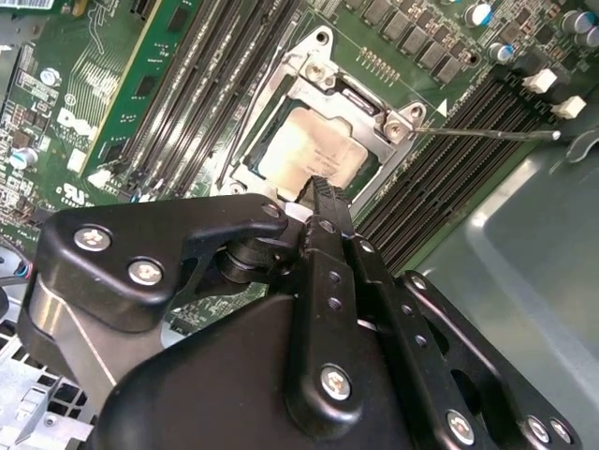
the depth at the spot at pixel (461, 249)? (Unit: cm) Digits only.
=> 19.8
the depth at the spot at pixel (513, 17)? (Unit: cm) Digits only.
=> 15.8
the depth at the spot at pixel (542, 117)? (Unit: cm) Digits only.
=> 17.0
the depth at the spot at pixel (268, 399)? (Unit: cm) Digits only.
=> 6.1
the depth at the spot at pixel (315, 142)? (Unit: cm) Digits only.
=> 17.6
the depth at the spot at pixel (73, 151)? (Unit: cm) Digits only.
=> 18.4
